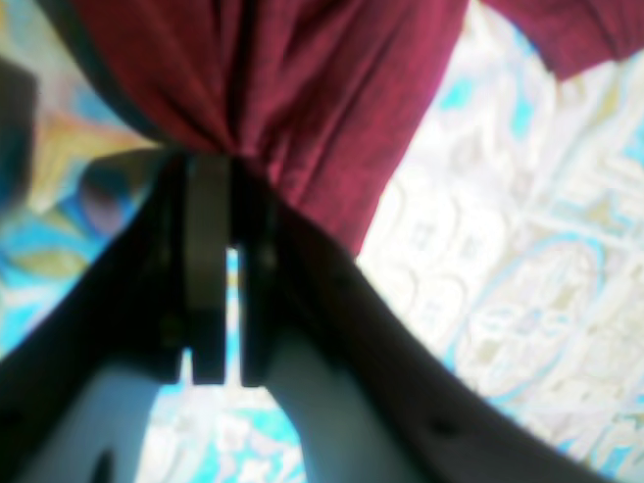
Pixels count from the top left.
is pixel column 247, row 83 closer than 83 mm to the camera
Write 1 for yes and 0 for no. 0
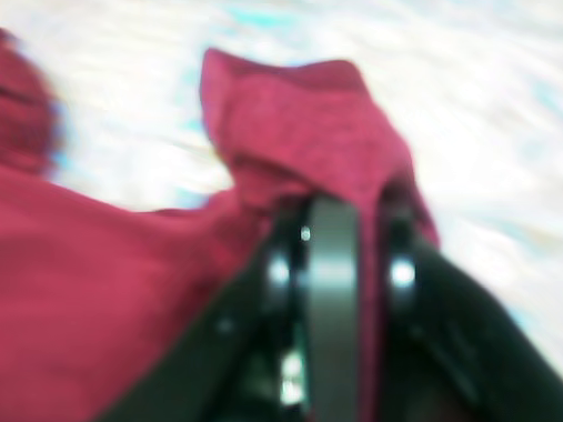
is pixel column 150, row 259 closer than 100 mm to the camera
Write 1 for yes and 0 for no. 0
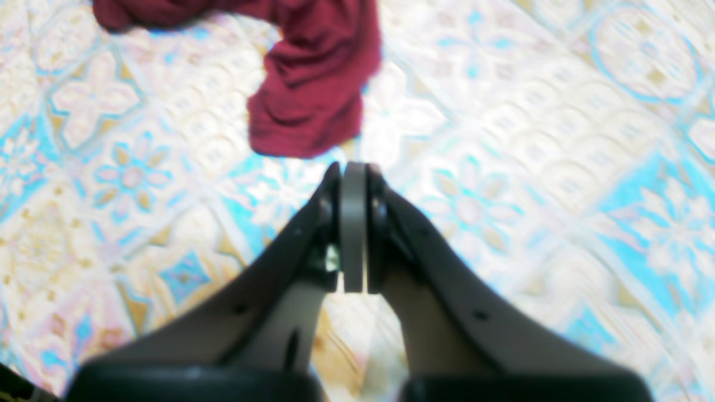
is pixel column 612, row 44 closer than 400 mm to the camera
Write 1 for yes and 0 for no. 1
